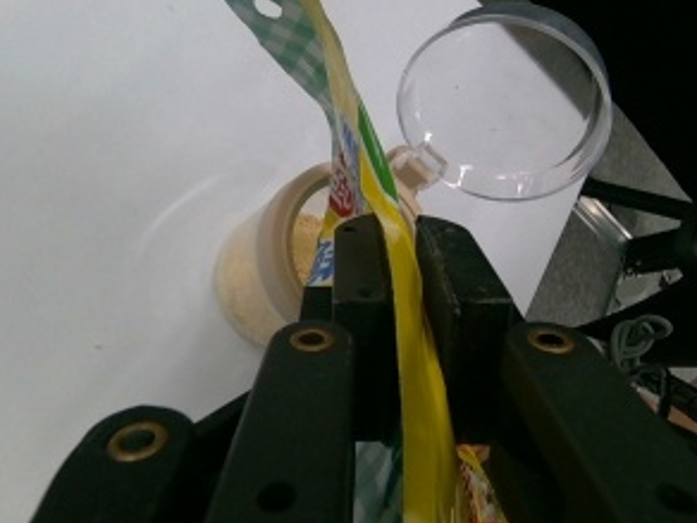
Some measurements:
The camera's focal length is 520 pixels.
Say the depth of pixel (528, 488). Round it. 7 centimetres.
how far between pixel (691, 368) and pixel (528, 488)
Round it. 49 centimetres.
Looking at this photo, what's the depth of pixel (15, 294)? Round it. 24 centimetres.
Guess how far pixel (177, 228) is from the lens. Round it. 28 centimetres.
